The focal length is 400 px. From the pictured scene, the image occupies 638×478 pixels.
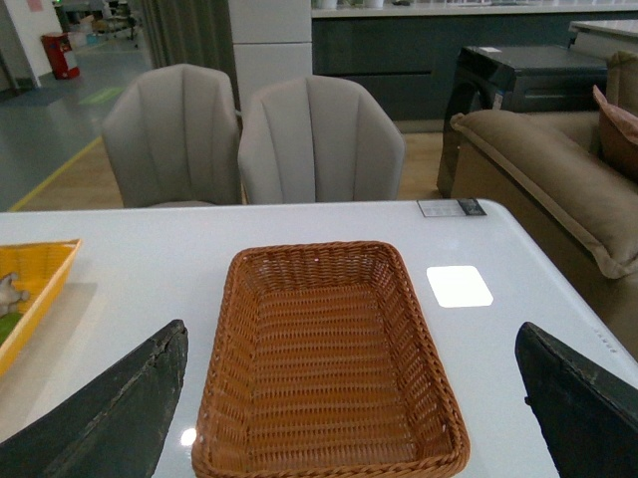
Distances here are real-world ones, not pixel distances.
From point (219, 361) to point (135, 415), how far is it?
366 mm

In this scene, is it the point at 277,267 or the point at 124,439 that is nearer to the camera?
the point at 124,439

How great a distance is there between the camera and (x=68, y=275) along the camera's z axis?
2.165 feet

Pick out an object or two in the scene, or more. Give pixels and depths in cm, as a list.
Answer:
- basket [329, 369]: 48.1 cm

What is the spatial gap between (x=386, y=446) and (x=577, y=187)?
3.160ft

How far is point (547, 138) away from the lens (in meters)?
1.270

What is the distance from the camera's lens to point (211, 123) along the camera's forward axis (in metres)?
1.304

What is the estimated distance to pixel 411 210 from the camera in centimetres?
83.8

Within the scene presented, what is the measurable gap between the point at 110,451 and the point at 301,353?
1.466 feet

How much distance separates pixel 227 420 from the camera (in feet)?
1.301

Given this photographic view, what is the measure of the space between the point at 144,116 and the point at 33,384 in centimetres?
109.0

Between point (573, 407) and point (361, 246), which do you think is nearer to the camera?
point (573, 407)

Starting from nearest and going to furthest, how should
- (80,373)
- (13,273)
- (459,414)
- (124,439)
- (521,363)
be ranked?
(124,439), (521,363), (459,414), (80,373), (13,273)

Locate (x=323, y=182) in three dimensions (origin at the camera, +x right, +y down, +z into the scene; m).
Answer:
(0.014, -0.186, 1.218)

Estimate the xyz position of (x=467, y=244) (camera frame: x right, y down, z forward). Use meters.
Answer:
(0.275, 0.002, 0.736)

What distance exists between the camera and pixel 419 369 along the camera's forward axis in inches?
17.01

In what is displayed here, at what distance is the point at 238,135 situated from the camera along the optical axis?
4.155 feet

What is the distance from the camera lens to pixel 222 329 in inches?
18.19
